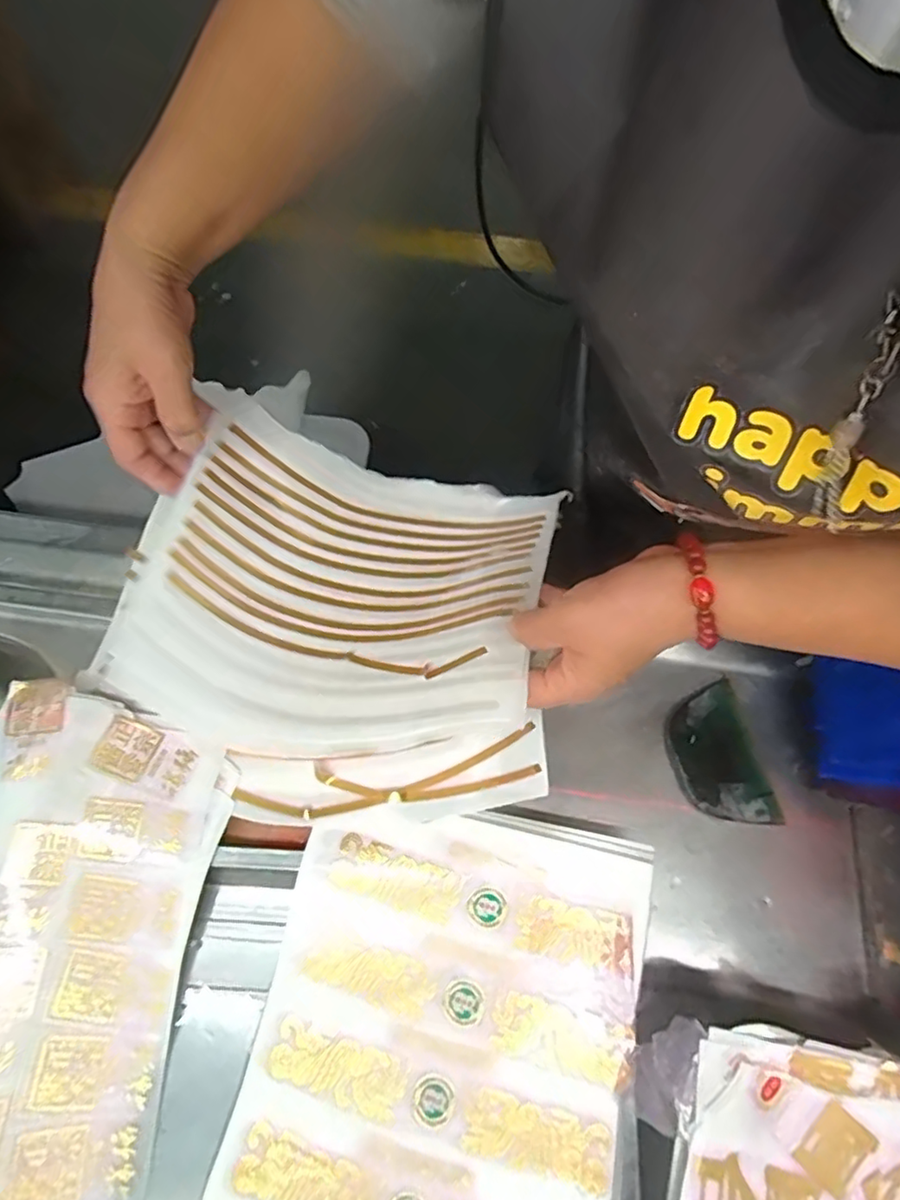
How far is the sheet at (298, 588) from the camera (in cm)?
39.3
